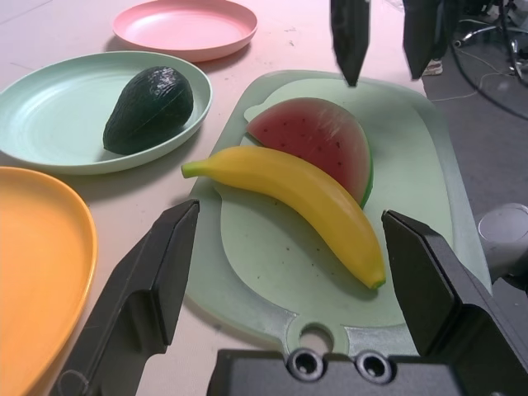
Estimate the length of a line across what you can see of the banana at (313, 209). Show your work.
True span ≈ 13.9 cm
Edge pixels: (218, 152), (379, 249)
Apparent span = √((379 − 218)² + (249 − 152)²) = 188 px
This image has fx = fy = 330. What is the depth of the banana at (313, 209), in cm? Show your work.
Depth = focal length × true span / apparent span = 330 × 13.9 / 188 = 24.4 cm
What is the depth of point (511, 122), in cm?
178.8
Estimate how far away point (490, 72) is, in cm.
220.1
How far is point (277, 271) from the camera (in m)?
0.220
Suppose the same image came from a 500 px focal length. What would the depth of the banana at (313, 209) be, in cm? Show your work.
Depth = focal length × true span / apparent span = 500 × 13.9 / 188 = 37.0 cm
